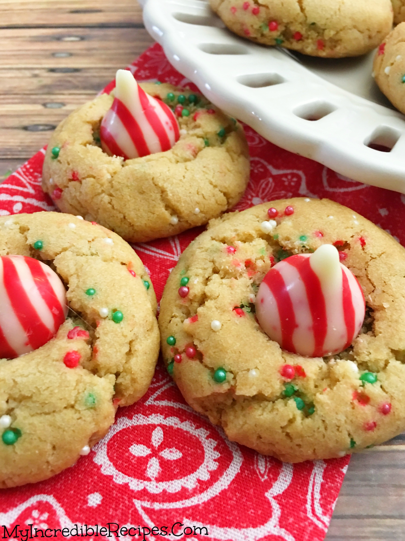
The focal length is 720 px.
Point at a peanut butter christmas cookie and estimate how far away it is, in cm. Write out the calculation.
Position in the image: (146, 161)
Edge pixels: (44, 163), (248, 158)
Size in the image = sqrt((248 - 44)^2 + (163 - 158)^2) = 204 px
Physical size: about 5.7 cm
Distance from the camera = focal length * physical size / size in the image = 720 * 5.7 / 204 = 20.1 cm
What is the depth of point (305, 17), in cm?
20.2
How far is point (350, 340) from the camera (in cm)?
17.1
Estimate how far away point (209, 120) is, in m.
0.21
